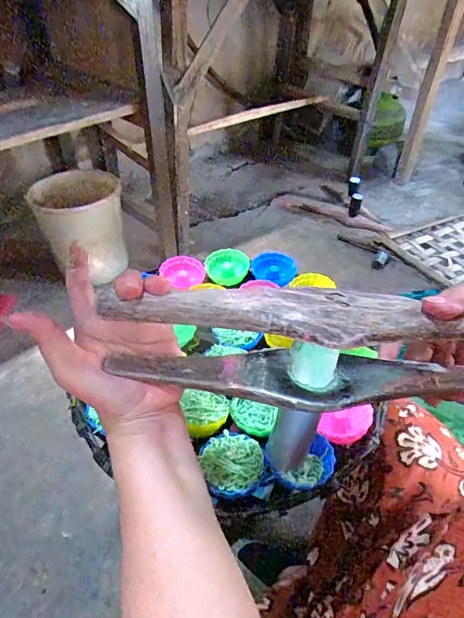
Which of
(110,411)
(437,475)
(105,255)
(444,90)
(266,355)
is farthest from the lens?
(444,90)

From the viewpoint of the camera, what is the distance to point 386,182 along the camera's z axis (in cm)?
159.1

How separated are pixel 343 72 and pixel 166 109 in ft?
3.388

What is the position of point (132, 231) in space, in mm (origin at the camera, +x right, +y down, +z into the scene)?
(-280, -218, 1170)

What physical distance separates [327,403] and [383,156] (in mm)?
1776

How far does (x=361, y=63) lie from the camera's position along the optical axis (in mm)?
1530

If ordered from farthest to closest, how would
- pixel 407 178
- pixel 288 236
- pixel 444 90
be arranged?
pixel 444 90
pixel 407 178
pixel 288 236

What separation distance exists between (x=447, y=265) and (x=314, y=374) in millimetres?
704

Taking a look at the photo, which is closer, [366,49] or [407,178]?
[366,49]

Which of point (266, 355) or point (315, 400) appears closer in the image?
point (315, 400)

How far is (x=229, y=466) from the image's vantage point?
1.164 feet

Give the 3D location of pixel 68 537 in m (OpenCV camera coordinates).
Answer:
(-0.270, 0.377, 0.686)

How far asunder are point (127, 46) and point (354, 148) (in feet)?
4.090

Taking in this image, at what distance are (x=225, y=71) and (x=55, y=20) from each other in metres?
0.925

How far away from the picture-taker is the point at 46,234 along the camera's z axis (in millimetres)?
1019

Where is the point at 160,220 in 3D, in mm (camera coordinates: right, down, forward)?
(-190, -237, 1111)

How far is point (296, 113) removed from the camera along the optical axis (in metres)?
1.682

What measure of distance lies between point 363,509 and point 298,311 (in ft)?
1.156

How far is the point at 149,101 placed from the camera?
91.3 centimetres

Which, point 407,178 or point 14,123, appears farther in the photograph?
point 407,178

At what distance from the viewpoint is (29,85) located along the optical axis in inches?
33.65

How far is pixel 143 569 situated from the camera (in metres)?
0.244

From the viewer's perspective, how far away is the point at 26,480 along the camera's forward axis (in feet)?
2.450
